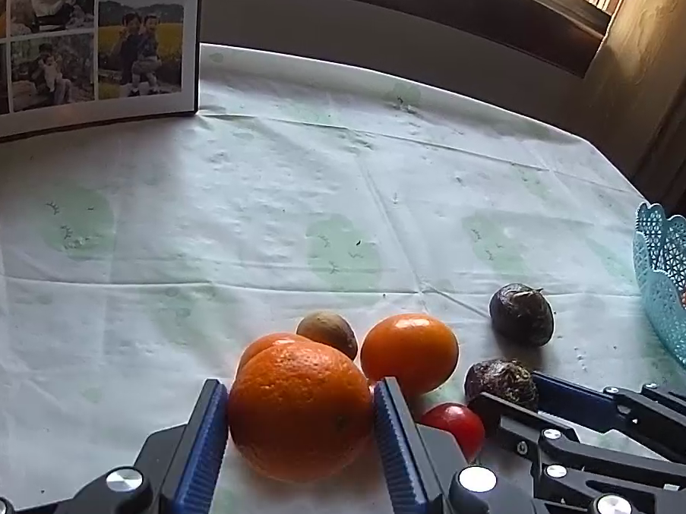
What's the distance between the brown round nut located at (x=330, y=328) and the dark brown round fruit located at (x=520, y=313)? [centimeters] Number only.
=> 11.9
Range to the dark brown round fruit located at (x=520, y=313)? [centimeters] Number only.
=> 24.2
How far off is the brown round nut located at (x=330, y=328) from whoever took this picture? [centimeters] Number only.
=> 19.7
